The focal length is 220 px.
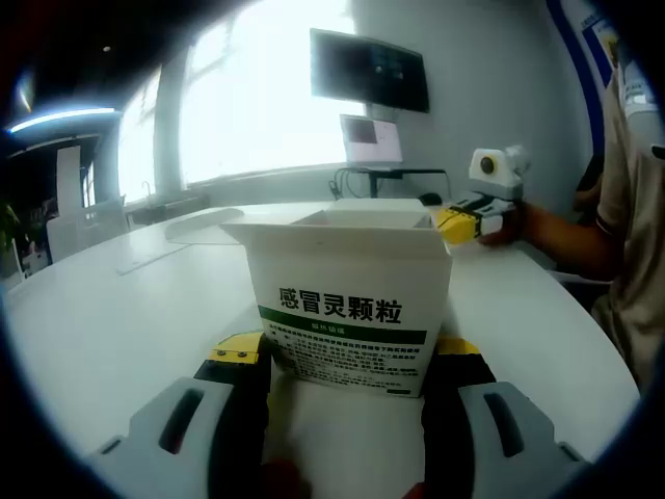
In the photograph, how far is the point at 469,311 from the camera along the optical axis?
164 millimetres

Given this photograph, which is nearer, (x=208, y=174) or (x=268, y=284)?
(x=268, y=284)

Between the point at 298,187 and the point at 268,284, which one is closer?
the point at 268,284

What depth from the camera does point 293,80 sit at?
1.287 m

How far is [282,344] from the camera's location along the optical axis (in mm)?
101

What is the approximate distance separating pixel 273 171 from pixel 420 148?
41.31 inches

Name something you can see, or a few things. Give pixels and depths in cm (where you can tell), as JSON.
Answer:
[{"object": "white tabletop", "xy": [104, 312]}, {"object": "white ganmaoling box", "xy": [348, 301], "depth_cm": 8.1}]

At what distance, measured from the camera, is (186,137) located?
4.996 feet

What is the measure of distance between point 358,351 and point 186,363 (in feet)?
0.433

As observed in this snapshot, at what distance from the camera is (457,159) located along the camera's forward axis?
1049 mm

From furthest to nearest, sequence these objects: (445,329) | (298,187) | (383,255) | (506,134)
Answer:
(298,187), (506,134), (445,329), (383,255)

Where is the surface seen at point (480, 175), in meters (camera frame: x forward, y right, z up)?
(0.246, 0.190, 0.102)

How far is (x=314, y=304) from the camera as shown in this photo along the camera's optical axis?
0.086 m

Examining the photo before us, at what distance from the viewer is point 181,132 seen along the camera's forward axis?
58.47 inches

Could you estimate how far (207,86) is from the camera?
134.5cm

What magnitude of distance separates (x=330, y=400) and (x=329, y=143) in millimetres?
1554

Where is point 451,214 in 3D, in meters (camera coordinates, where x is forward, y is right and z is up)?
(0.229, 0.126, 0.040)
